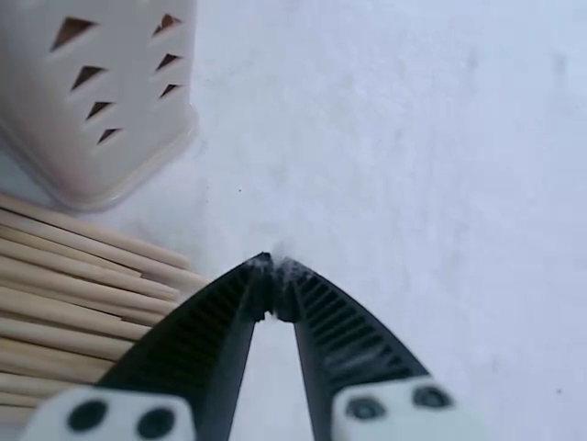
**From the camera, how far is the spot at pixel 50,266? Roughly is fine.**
16 cm

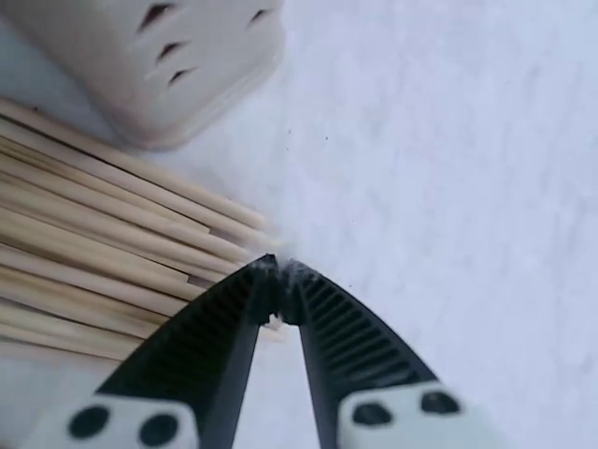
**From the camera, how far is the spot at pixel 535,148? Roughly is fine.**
18 cm

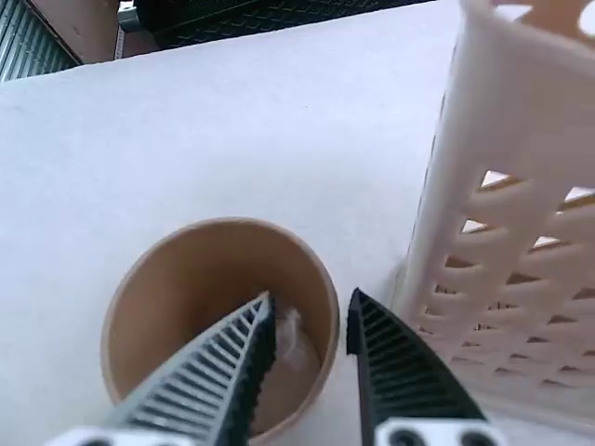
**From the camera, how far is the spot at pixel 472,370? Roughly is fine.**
17 cm

